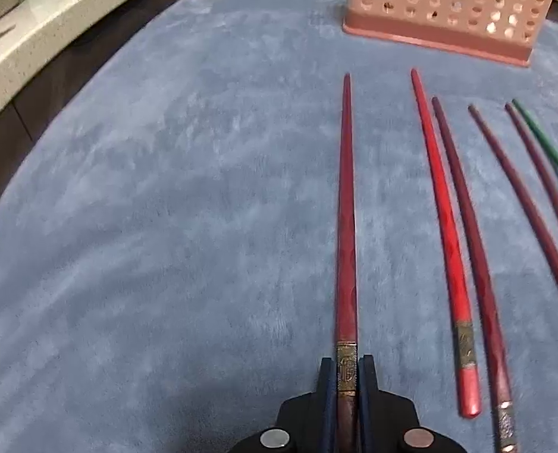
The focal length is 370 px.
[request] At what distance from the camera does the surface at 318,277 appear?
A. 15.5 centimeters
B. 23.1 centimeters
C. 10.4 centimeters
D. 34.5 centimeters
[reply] A.
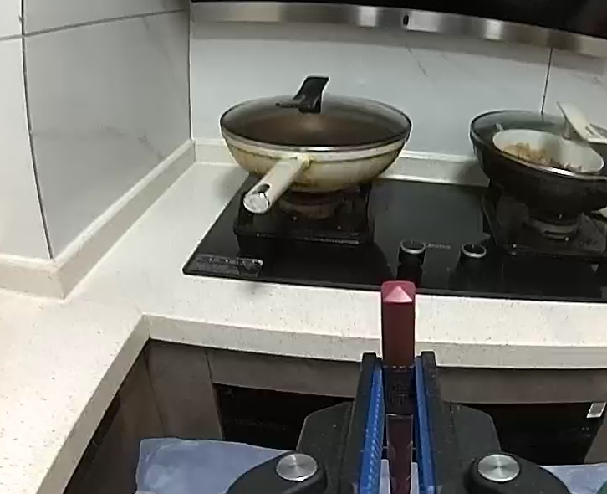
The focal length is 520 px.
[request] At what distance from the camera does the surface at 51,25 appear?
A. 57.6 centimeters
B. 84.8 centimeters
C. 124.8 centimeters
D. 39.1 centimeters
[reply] A.
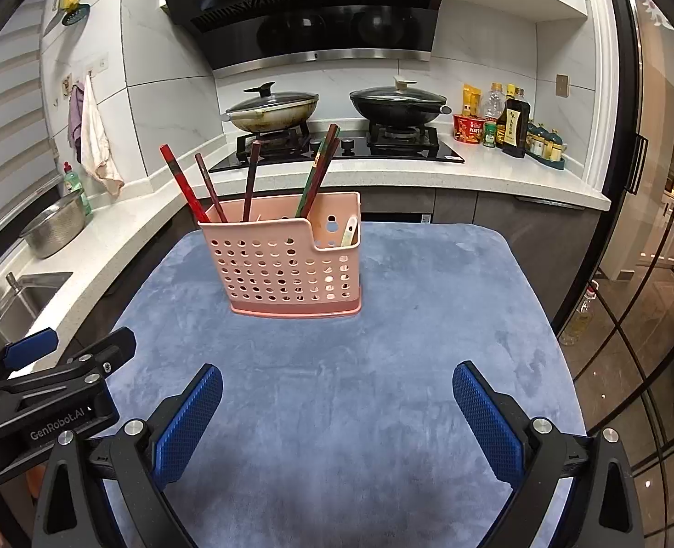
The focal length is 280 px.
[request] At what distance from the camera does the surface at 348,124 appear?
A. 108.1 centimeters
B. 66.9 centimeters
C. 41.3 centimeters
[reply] A.
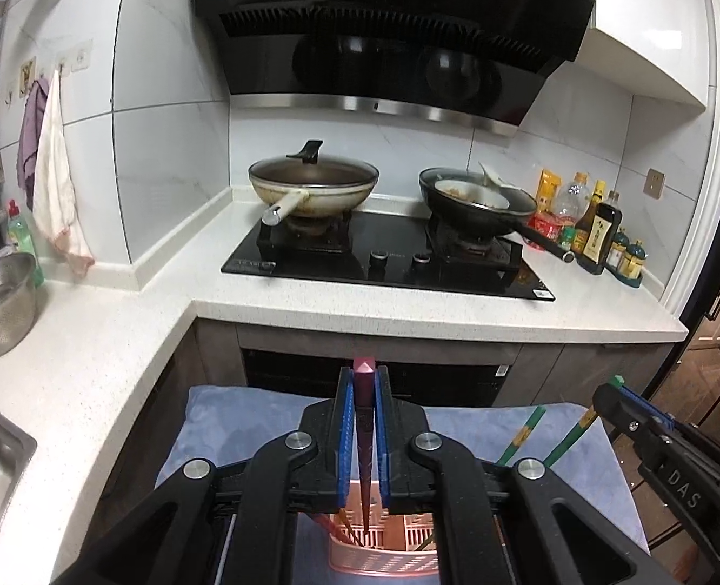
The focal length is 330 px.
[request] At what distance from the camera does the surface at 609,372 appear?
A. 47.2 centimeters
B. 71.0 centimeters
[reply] B.
